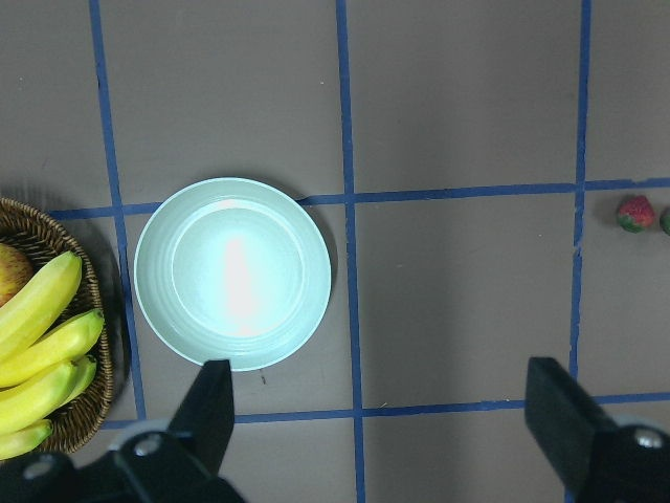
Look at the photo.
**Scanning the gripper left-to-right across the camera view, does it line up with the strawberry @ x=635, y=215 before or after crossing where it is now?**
after

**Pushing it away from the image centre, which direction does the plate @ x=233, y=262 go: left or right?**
left

